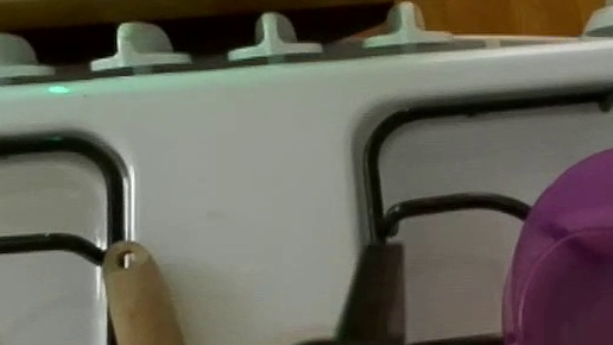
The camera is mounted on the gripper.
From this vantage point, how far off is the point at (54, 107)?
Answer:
It's about 41.6 centimetres away.
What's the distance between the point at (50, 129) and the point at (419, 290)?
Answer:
Around 17.9 centimetres.
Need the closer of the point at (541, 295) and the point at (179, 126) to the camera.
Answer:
It's the point at (541, 295).
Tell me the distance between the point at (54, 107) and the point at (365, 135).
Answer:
13.8 centimetres or so.
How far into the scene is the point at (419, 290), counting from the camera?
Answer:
Close to 37.5 centimetres.
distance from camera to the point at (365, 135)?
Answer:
Around 40.0 centimetres.
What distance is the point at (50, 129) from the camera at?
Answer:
The depth is 41.3 centimetres.
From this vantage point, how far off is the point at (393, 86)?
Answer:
40.4 centimetres or so.
